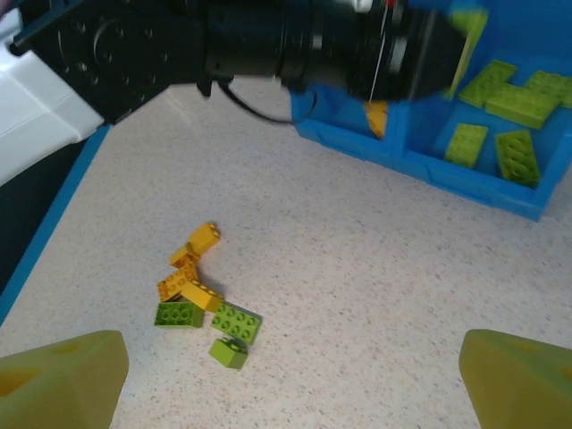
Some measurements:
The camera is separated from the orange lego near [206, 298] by 17.2 inches.
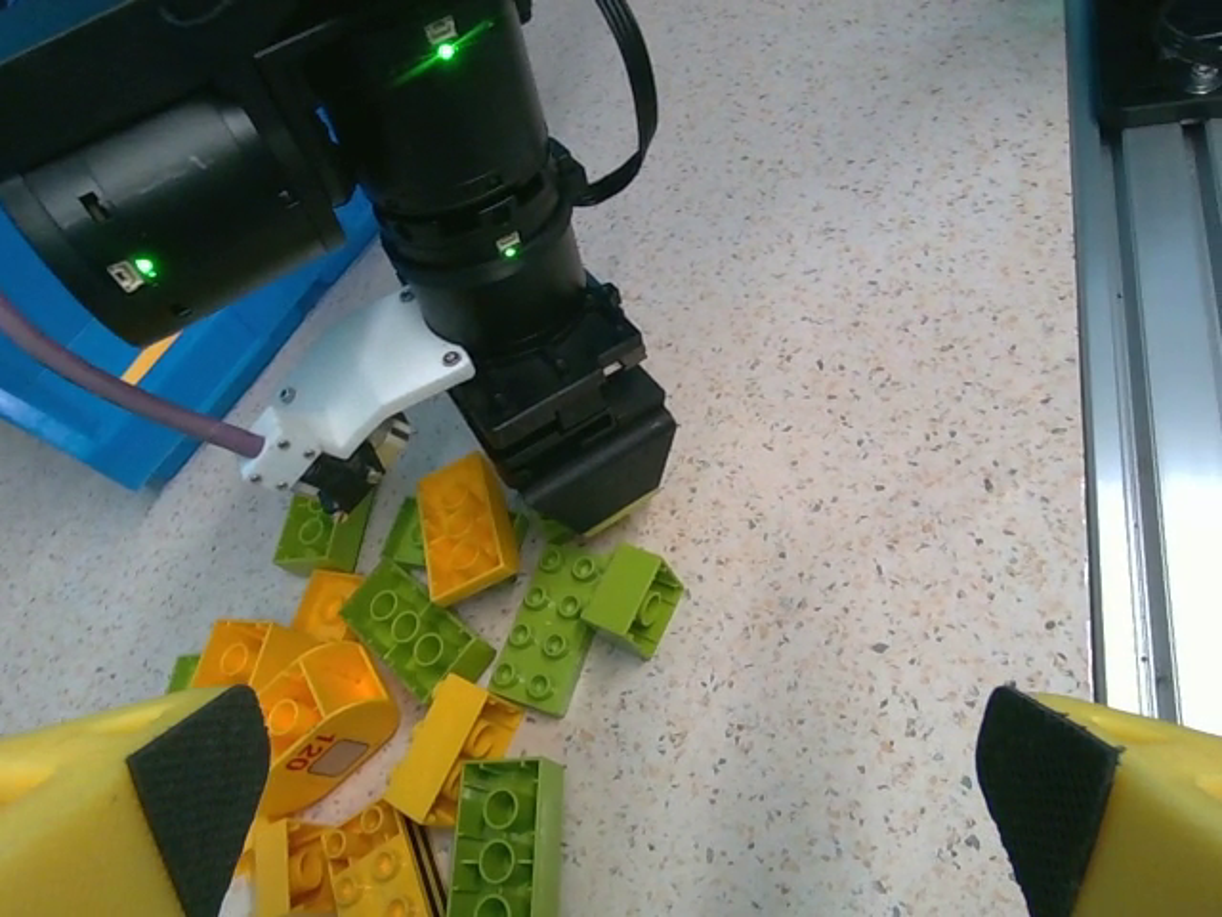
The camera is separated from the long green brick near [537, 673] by 11.0 inches.
